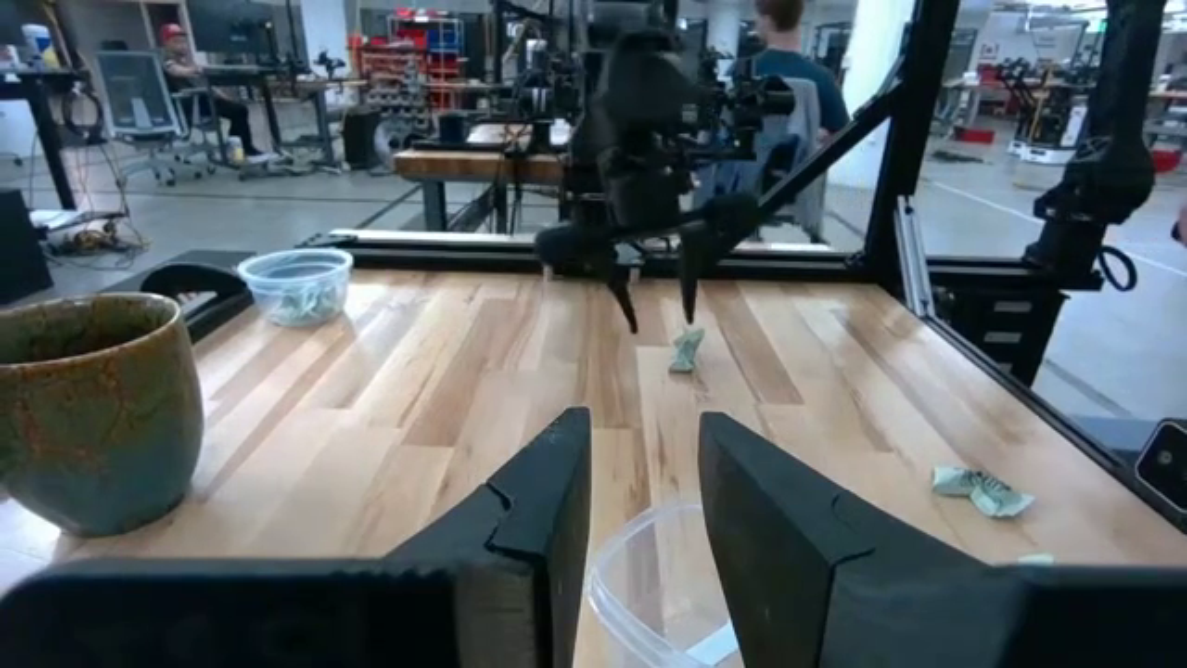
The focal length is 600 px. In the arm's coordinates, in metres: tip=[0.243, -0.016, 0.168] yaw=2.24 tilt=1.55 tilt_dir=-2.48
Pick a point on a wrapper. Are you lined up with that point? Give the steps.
Wrapper: pixel (690, 349)
Where the gripper would land if it went straight down: below the image
Offset right in the image: about 0.078 m
Offset up in the image: about 0.416 m
Image right, in the arm's axes = (cos(yaw), sin(yaw)) = (cos(2.24), sin(2.24)) = (-0.620, 0.784)
Image up, in the arm's axes = (-sin(yaw), cos(yaw)) = (-0.784, -0.620)
Move = offset right * image right + offset up * image up = 0.078 * (-0.620, 0.784) + 0.416 * (-0.784, -0.620) = (-0.375, -0.197) m
New position = tip + move = (0.243, -0.016) + (-0.375, -0.197) = (-0.132, -0.213) m
Length of the move = sqrt((-0.375)^2 + (-0.197)^2) = 0.424 m
Lined up (within 0.02 m)? 0.424 >= 0.02, so no
